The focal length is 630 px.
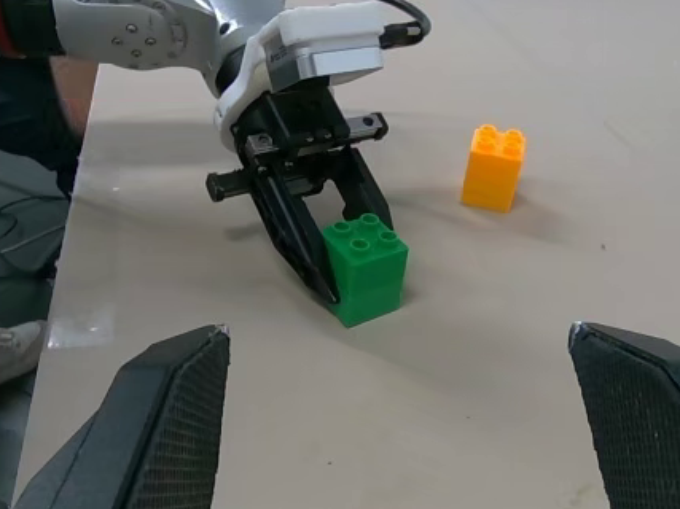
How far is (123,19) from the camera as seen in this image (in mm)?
311

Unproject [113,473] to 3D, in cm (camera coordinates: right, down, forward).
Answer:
(-2.3, 2.2, 6.3)

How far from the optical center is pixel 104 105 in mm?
462

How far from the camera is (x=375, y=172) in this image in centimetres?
40.8

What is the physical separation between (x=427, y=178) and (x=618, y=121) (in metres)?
0.199

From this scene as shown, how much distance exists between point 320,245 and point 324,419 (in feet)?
0.274

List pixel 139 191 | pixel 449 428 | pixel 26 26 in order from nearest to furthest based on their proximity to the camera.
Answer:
pixel 449 428
pixel 26 26
pixel 139 191

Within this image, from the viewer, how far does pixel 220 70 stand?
0.332 meters

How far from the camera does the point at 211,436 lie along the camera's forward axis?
0.090m

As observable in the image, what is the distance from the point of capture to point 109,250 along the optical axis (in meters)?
0.329

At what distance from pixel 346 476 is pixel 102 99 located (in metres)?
0.356

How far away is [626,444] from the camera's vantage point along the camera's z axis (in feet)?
0.274

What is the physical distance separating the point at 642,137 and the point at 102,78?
420 millimetres

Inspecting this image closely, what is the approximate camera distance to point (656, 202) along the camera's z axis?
1.338ft

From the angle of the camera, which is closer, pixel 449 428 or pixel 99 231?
pixel 449 428

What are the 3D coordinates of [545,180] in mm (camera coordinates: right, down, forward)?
(136, -49, 418)

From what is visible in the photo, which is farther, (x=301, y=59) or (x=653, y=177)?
(x=653, y=177)

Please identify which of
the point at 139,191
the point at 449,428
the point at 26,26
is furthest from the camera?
the point at 139,191

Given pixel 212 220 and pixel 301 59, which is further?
pixel 212 220

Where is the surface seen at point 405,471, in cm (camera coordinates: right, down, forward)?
(2.5, 8.1, 23.4)

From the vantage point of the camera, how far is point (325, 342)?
0.284 meters

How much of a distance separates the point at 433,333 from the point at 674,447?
0.730 ft
